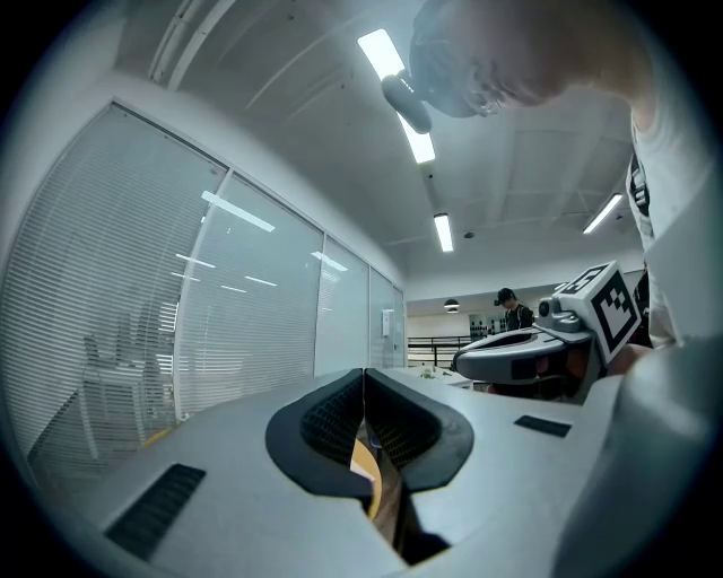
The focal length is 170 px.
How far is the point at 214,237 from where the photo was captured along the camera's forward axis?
0.945 m

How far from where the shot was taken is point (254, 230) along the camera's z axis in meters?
1.214

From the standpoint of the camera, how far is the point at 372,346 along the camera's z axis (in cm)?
255.1

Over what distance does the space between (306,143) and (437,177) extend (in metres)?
1.951

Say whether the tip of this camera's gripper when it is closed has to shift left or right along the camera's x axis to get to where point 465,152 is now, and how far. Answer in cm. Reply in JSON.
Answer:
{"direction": "right", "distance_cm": 144.6}

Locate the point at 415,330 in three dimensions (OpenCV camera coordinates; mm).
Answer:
(1848, 1460, 5578)

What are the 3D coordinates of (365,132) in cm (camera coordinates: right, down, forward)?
(5.5, -194.4, 169.1)

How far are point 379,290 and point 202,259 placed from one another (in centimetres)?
247.9

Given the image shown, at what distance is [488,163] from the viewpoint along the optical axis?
181.2 cm

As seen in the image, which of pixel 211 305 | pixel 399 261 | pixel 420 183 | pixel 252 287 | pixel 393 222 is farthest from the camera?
pixel 399 261

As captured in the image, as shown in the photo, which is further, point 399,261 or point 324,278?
point 399,261

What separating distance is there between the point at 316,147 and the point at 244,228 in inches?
60.94

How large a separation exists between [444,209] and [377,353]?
286.1 centimetres

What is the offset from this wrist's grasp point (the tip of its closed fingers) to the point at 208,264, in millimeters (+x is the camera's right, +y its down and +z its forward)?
(-1025, -207, 796)

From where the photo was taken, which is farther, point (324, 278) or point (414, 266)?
point (414, 266)

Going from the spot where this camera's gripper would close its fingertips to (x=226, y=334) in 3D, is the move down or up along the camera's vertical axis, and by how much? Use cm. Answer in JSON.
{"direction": "down", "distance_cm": 26.9}

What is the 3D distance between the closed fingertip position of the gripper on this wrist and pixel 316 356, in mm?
1712

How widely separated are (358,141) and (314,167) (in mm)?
674

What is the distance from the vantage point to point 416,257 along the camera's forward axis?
4497 mm

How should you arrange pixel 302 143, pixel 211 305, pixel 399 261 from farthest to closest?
pixel 399 261 → pixel 302 143 → pixel 211 305

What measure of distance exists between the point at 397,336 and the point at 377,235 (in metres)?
2.087

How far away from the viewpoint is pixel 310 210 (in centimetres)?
177.8

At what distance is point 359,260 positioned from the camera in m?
2.540

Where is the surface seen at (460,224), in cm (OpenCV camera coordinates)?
(203.6, -130.9, 308.7)

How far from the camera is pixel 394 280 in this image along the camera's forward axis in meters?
3.665

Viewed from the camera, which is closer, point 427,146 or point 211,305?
point 211,305

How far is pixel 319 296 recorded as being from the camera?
1.764 meters
